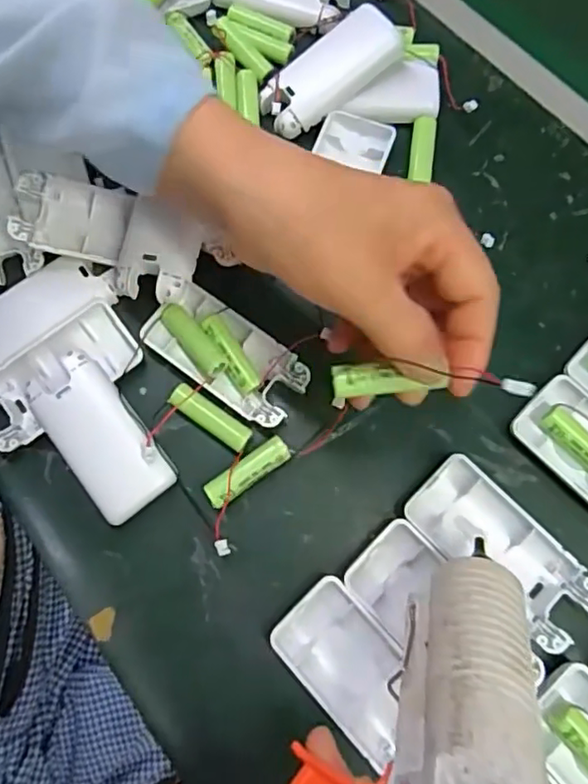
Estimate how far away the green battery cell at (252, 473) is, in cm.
32.2
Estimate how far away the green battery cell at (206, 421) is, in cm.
33.4
